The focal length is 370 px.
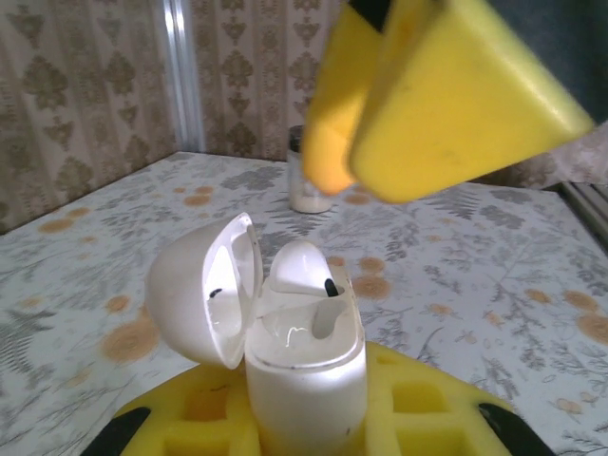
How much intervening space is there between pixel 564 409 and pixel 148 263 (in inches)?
15.33

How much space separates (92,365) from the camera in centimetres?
27.8

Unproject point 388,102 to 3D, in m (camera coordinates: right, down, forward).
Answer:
(0.014, -0.022, 0.065)

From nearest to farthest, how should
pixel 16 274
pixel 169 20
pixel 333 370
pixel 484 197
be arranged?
pixel 333 370, pixel 16 274, pixel 484 197, pixel 169 20

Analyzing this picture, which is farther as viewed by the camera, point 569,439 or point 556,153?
point 556,153

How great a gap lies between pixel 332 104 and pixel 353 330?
87mm

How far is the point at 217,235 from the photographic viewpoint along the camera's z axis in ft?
0.227

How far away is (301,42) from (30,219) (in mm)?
516

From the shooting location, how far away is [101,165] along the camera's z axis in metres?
0.604

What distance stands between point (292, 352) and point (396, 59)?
0.175 ft

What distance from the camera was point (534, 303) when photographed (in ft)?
1.143

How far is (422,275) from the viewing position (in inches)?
15.34

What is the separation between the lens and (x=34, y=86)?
482 millimetres

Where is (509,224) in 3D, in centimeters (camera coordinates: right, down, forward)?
(27.1, -0.5, 49.3)

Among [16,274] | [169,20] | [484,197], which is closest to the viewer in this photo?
[16,274]

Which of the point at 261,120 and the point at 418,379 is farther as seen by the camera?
the point at 261,120

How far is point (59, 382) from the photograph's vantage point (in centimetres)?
26.4

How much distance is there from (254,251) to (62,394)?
0.257 meters

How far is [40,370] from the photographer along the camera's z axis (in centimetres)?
27.3

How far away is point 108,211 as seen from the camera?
514 mm

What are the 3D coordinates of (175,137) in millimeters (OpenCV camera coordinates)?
(-280, -193, 781)

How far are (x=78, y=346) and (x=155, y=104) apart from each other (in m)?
0.544

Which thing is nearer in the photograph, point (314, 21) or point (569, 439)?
point (569, 439)
